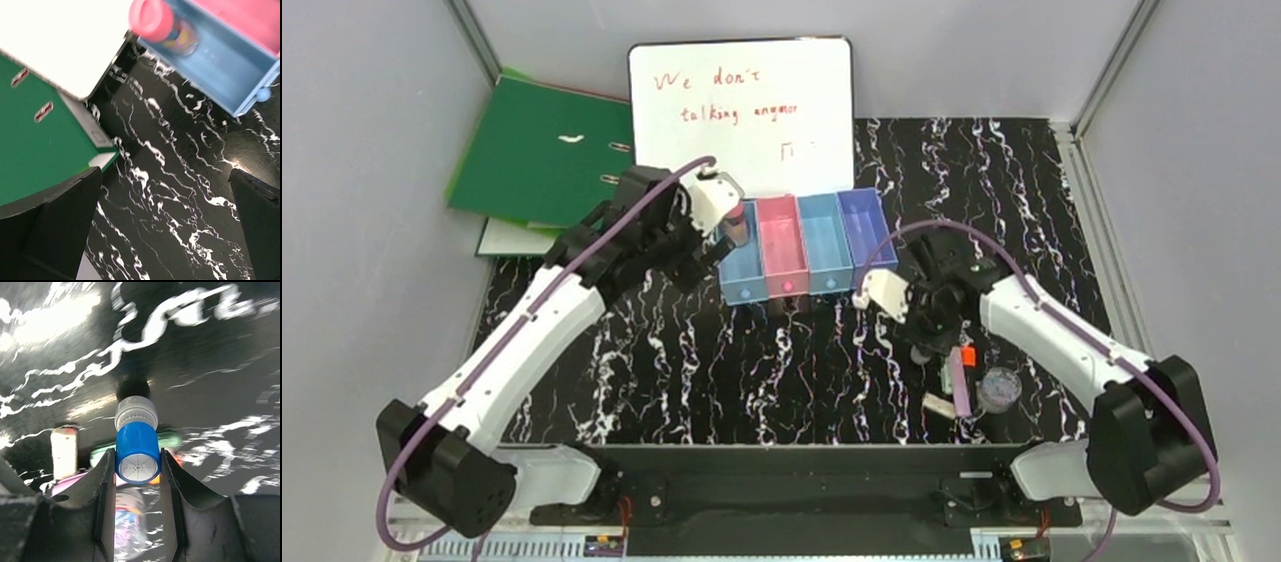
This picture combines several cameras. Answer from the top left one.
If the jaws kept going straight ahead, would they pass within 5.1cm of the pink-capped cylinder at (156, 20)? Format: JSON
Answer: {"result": true}
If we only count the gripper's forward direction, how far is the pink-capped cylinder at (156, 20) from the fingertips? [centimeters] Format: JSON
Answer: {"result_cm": 16.0}
